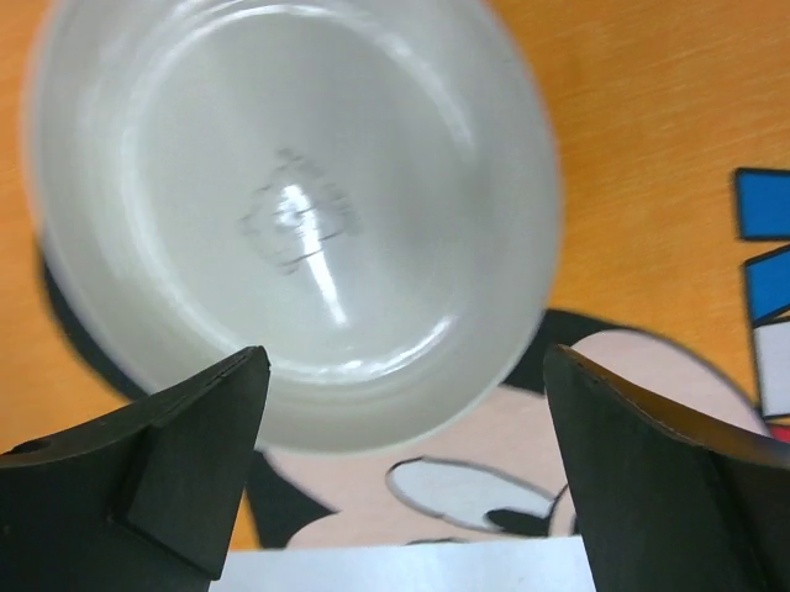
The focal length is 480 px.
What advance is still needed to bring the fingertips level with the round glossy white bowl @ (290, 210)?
2.7 in
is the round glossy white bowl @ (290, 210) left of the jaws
Yes
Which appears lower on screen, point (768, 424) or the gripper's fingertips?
Point (768, 424)
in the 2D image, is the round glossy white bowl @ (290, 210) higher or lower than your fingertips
Higher
